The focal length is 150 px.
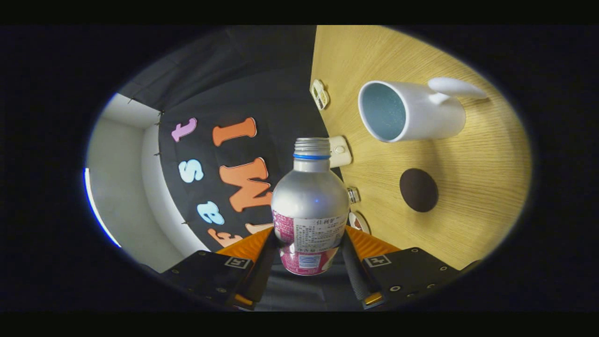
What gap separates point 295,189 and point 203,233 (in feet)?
4.115

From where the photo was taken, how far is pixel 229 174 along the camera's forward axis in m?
0.808

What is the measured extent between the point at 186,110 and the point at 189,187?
59.1cm

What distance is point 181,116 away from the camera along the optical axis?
27.00 inches

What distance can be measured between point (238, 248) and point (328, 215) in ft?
0.242

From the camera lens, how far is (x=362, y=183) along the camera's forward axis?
488mm

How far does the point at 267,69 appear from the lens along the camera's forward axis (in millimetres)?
642

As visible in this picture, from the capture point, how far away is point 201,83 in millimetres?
599

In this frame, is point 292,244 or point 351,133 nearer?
point 292,244

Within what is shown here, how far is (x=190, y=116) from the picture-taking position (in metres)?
0.692

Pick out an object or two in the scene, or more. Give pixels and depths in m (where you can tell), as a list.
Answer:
- bench (472, 196)
- bottle (310, 206): 0.098 m

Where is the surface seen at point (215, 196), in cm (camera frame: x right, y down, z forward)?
(-55.2, 15.5, 84.6)

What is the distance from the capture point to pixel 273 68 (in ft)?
2.107

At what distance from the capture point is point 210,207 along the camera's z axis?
86.8 centimetres

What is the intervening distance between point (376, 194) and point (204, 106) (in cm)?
100.6

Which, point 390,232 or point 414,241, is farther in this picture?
point 390,232

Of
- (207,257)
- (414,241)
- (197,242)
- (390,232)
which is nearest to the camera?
(207,257)

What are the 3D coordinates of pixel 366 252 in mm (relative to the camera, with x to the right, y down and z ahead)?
(44, 62, 88)
